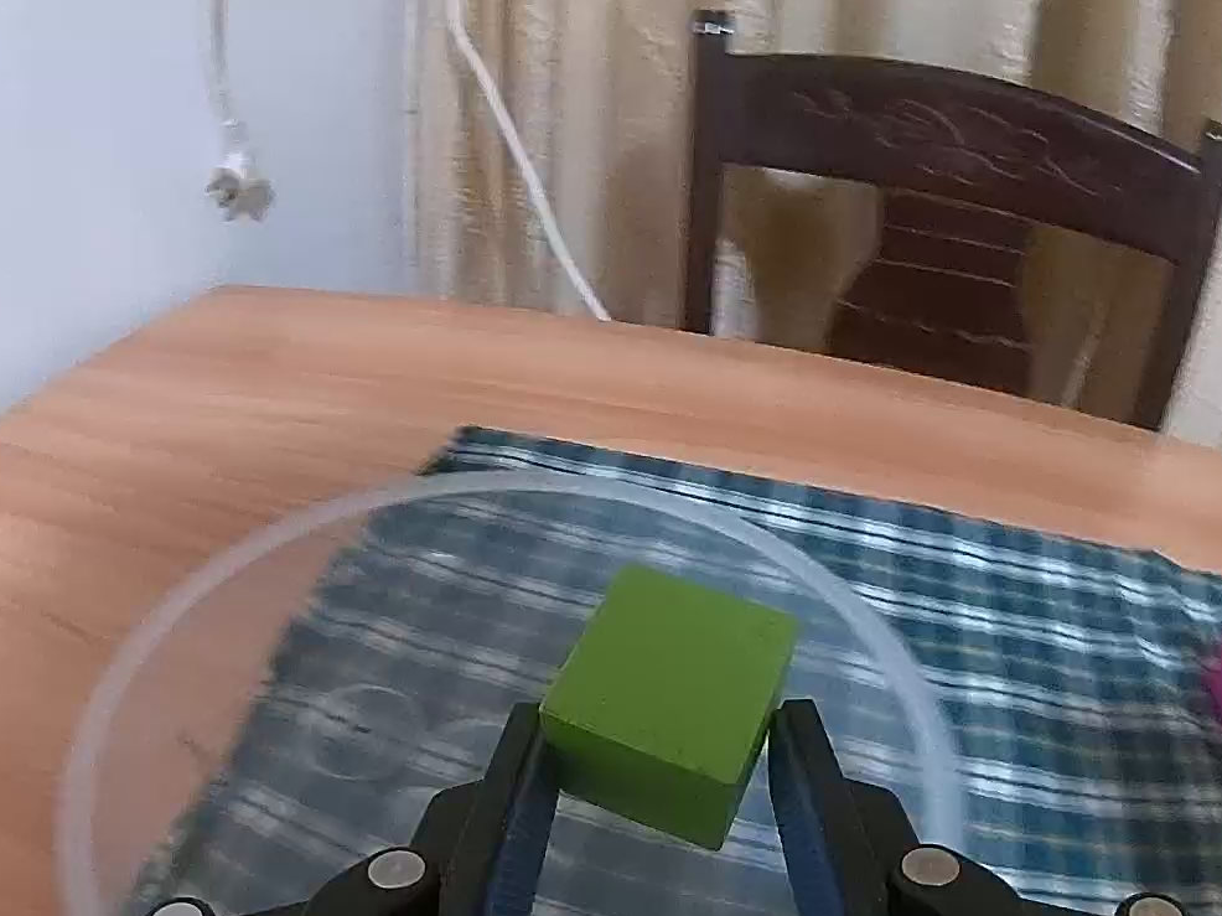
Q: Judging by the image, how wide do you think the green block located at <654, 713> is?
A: 3.0 cm
